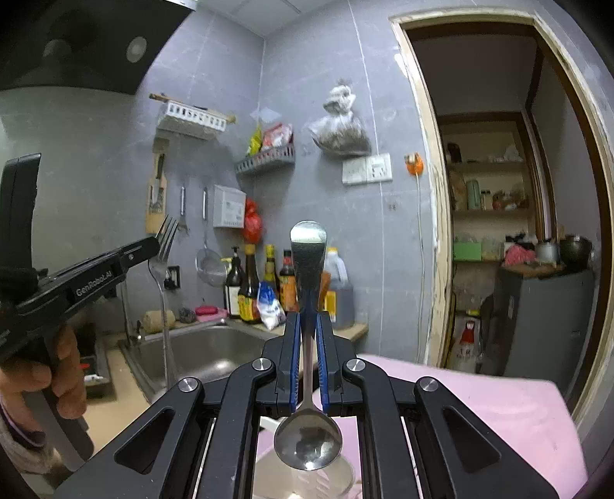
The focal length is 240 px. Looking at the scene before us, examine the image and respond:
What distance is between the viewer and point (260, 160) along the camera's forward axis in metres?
0.87

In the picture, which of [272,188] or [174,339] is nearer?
[174,339]

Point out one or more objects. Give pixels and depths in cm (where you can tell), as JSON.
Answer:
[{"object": "fork", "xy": [162, 265]}, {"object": "clear container", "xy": [307, 478]}, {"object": "pink mat", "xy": [481, 408], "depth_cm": 23.3}, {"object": "steel spoon", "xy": [308, 443], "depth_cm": 9.5}]

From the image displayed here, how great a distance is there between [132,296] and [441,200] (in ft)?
3.32

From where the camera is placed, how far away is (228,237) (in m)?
0.94

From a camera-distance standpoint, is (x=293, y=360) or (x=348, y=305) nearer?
(x=293, y=360)

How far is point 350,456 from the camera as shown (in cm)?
20.9

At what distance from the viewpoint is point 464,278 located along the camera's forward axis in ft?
5.21

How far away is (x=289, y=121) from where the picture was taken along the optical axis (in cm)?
92.3

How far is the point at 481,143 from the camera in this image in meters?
1.46

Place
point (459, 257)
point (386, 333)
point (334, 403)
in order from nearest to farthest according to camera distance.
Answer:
point (334, 403), point (386, 333), point (459, 257)

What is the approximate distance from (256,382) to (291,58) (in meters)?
1.32

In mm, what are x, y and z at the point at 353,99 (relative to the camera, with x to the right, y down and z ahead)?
(154, -502, 672)

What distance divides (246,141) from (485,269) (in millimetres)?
1864

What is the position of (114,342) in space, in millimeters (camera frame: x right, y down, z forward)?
(-552, 263, 479)

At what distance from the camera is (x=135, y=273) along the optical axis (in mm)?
629

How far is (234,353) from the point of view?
0.71 metres

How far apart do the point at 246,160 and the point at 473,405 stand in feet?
3.42
